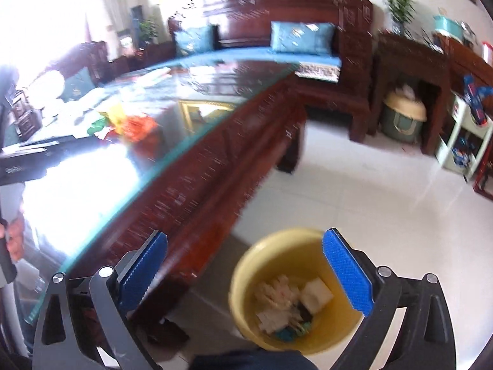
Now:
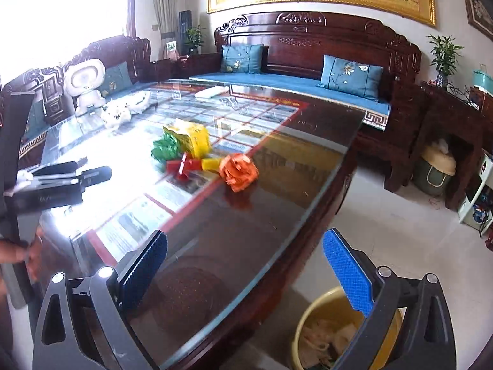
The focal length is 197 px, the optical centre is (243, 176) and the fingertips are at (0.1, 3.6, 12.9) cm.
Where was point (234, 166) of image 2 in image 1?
[131, 122]
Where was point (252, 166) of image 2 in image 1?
[146, 119]
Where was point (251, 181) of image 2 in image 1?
[148, 132]
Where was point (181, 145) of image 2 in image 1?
[107, 121]
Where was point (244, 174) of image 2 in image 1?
[141, 127]
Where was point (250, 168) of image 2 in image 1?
[144, 120]
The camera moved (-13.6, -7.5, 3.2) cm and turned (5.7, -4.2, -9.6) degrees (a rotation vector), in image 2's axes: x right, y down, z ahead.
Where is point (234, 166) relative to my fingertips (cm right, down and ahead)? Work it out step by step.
Same point in image 1: (131, 122)
Lens distortion: too large to triangulate
Depth by eye ≈ 27.7 cm
Right of the camera = (x − centre x) × depth / focal length = (234 − 243) × 27.7 / 197 = -1.3 cm
Down from the camera = (y − centre y) × depth / focal length = (166 − 176) × 27.7 / 197 = -1.4 cm
Offset = (right, down, depth) − fingertips = (-1.3, -1.4, 27.7) − (0.1, 3.6, 12.9) = (-1.4, -5.0, 14.8) cm
Is that point where the fingertips would close? no
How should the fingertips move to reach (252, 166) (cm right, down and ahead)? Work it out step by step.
Same point in image 1: (146, 119)
Lens distortion: too large to triangulate
Depth by eye ≈ 28.5 cm
Right of the camera = (x − centre x) × depth / focal length = (252 − 243) × 28.5 / 197 = 1.3 cm
Down from the camera = (y − centre y) × depth / focal length = (166 − 176) × 28.5 / 197 = -1.4 cm
Offset = (right, down, depth) − fingertips = (1.3, -1.4, 28.5) − (0.1, 3.6, 12.9) = (1.2, -5.0, 15.6) cm
Is that point where the fingertips would close? no
